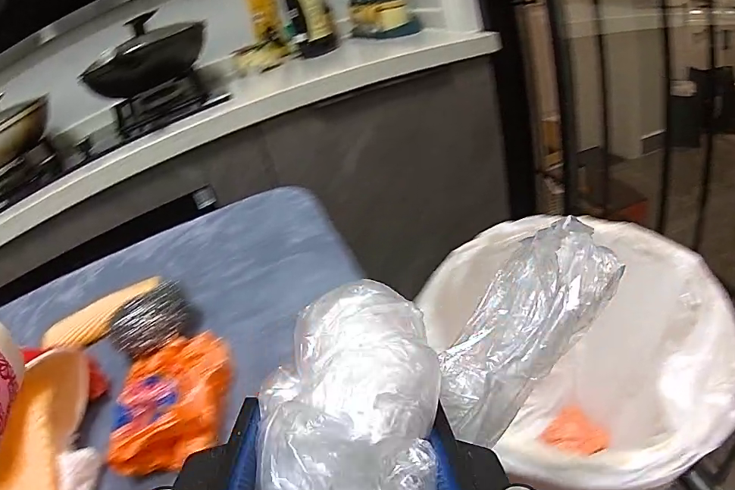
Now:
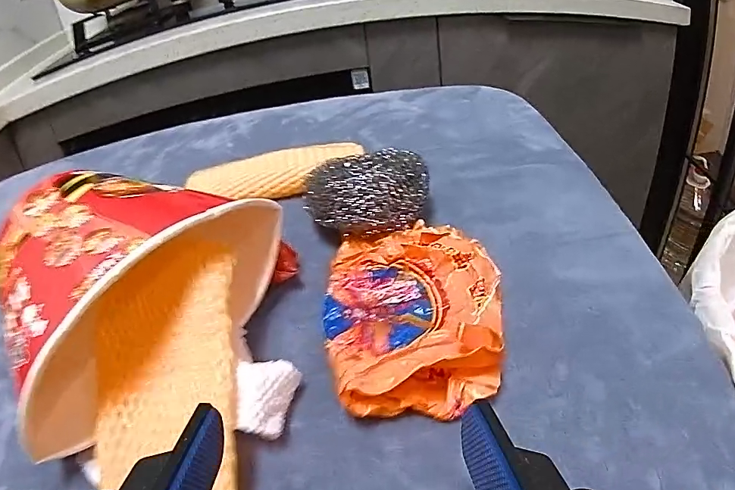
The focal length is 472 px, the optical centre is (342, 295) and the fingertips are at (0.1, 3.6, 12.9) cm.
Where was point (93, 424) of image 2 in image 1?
out of view
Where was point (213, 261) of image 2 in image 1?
[39, 394]
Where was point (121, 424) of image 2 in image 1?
out of view
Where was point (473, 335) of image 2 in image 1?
[179, 413]
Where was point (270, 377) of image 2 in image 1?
[75, 460]
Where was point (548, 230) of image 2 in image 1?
[282, 315]
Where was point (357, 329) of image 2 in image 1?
[134, 420]
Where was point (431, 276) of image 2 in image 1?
[179, 375]
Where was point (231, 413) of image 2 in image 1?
[54, 485]
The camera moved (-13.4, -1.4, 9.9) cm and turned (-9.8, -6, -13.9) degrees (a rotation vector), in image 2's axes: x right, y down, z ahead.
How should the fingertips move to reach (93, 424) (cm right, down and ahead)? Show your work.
Match in image 1: out of view, so can't triangulate
Depth by eye ≈ 18.7 cm
Right of the camera ≈ -11.3 cm
Down from the camera ≈ 5.8 cm
From the fingertips = (right, down, depth) - fingertips = (-11.3, 5.8, 18.7) - (0.1, 3.6, 12.9) = (-11.4, 2.2, 5.8) cm
Between the fingers? no
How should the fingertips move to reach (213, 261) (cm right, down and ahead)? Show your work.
Match in image 1: (39, 394)
Lens distortion: too large to triangulate
Depth by eye ≈ 20.6 cm
Right of the camera ≈ -5.8 cm
Down from the camera ≈ -1.5 cm
From the fingertips = (right, down, depth) - fingertips = (-5.8, -1.5, 20.6) - (0.1, 3.6, 12.9) = (-5.9, -5.1, 7.7) cm
Between the fingers? no
